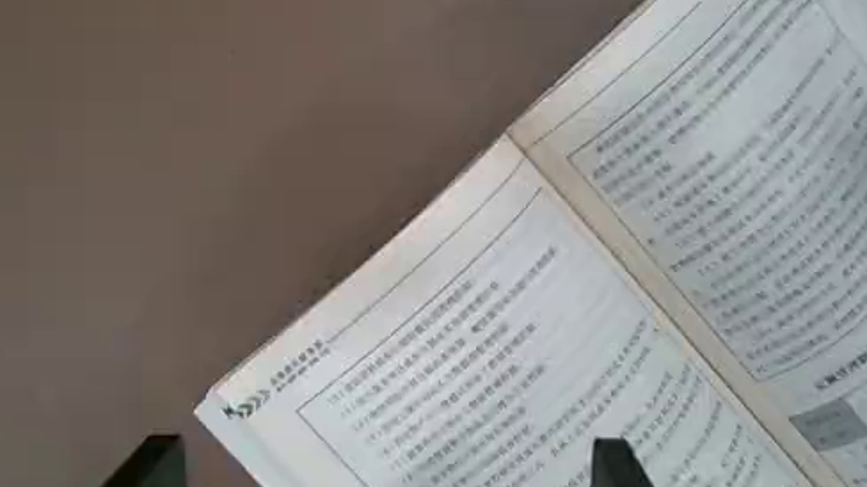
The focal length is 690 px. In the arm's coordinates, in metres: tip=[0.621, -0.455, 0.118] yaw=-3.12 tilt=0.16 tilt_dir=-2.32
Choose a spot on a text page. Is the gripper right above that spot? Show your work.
Text page: pixel (420, 420)
Where the gripper would land: (383, 368)
Offset right in the picture ≈ 0.013 m
Offset up in the picture ≈ -0.018 m
Picture right, in the arm's axes = (cos(yaw), sin(yaw)) = (cos(-3.12), sin(-3.12)) = (-1.000, -0.022)
Picture up, in the arm's axes = (-sin(yaw), cos(yaw)) = (0.022, -1.000)
Move = offset right × picture right + offset up × picture up = 0.013 × (-1.000, -0.022) + (-0.018) × (0.022, -1.000) = (-0.013, 0.018) m
New position = tip + move = (0.621, -0.455) + (-0.013, 0.018) = (0.608, -0.437) m
Length of the move = √((-0.013)² + 0.018²) = 0.022 m
Lined up (within 0.02 m)? 0.022 ≥ 0.02, so no
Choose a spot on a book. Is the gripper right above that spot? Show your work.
Book: pixel (716, 258)
Where the gripper would land: (383, 368)
Offset right in the picture ≈ 0.125 m
Offset up in the picture ≈ 0.036 m
Picture right, in the arm's axes = (cos(yaw), sin(yaw)) = (cos(-3.12), sin(-3.12)) = (-1.000, -0.022)
Picture up, in the arm's axes = (-sin(yaw), cos(yaw)) = (0.022, -1.000)
Move = offset right × picture right + offset up × picture up = 0.125 × (-1.000, -0.022) + 0.036 × (0.022, -1.000) = (-0.124, -0.039) m
New position = tip + move = (0.621, -0.455) + (-0.124, -0.039) = (0.497, -0.494) m
Length of the move = √((-0.124)² + (-0.039)²) = 0.130 m
Lined up (within 0.02 m)? 0.130 ≥ 0.02, so no
